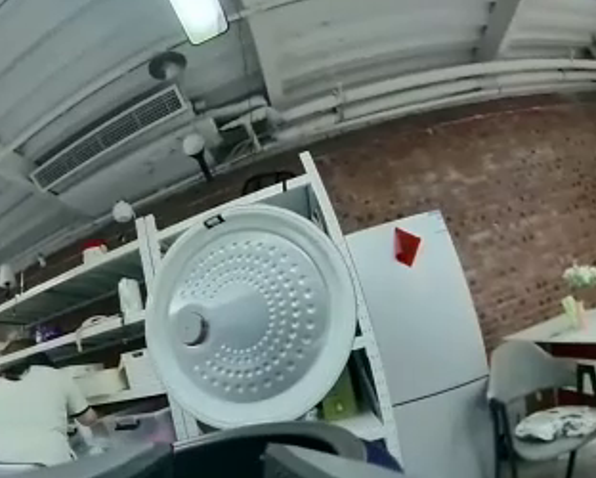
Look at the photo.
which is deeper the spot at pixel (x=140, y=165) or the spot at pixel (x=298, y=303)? spot at pixel (x=140, y=165)
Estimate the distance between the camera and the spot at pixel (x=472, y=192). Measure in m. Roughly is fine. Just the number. 2.2
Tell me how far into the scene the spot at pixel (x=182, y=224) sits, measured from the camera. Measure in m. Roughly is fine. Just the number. 1.5
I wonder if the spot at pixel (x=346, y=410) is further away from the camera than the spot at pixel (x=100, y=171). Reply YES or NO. NO
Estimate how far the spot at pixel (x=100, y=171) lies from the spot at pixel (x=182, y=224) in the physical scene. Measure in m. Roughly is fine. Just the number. 0.9
